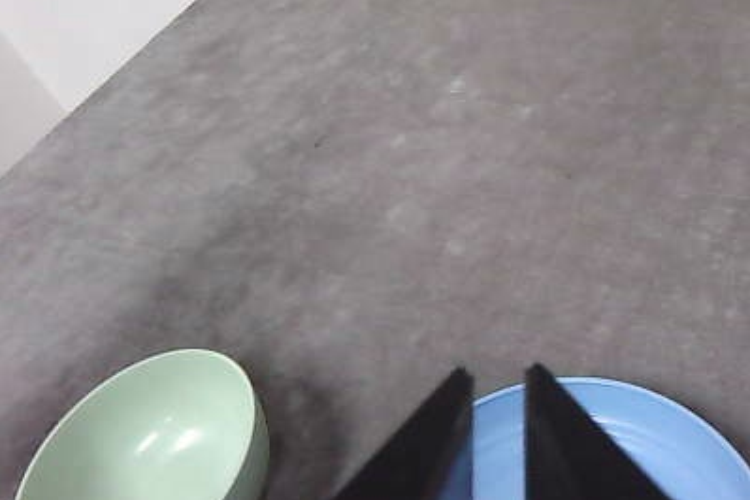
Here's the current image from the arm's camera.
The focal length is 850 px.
The gripper backs away from the green bowl near column 144, row 485 by moving to the right.
To get the green bowl near column 144, row 485 to the position of the blue plate near column 692, row 463, move it in camera terms 29.0 cm right, 4.5 cm up and 10.2 cm back.
